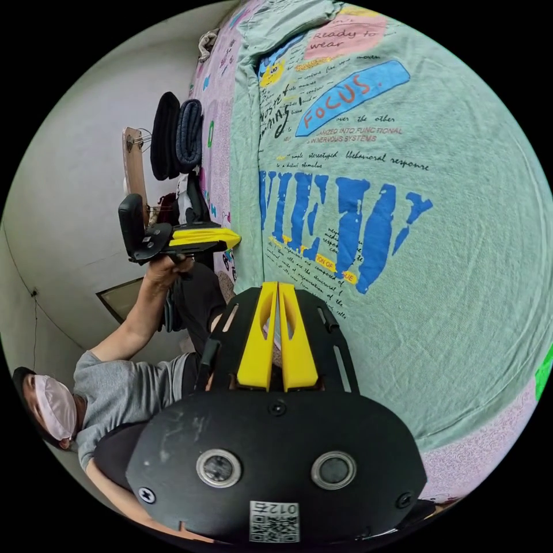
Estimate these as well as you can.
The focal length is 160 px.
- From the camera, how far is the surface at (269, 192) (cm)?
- The camera is 26.9 centimeters from the surface at (269, 192).
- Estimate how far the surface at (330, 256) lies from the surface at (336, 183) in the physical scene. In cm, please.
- Roughly 9.0 centimeters.
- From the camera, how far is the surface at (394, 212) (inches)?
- It's roughly 4.6 inches from the lens.
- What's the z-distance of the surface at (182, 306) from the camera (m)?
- It's about 0.676 meters away.
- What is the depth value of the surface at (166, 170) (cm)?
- 66.2 centimeters or so.
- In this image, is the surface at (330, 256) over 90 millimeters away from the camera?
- yes
